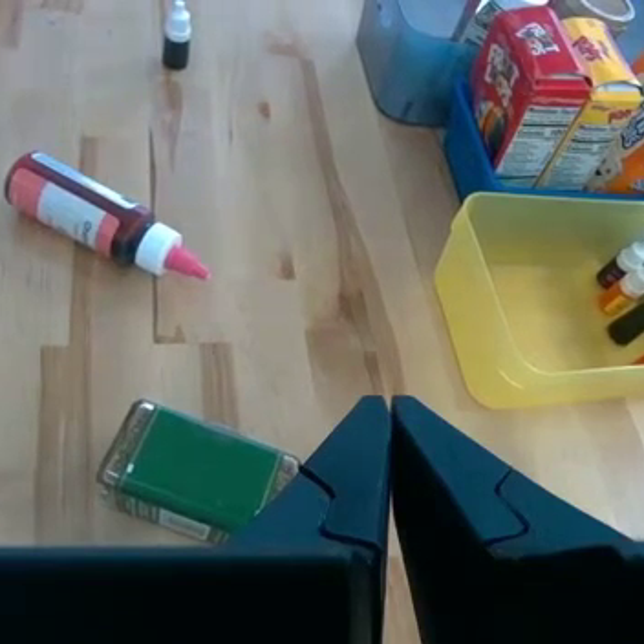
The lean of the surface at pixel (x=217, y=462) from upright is 88 degrees.
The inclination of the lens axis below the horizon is 57 degrees.
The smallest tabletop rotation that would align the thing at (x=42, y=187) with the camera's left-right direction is 23 degrees.
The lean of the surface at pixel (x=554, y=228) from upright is 6 degrees.
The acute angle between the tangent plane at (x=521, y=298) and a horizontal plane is 0 degrees.
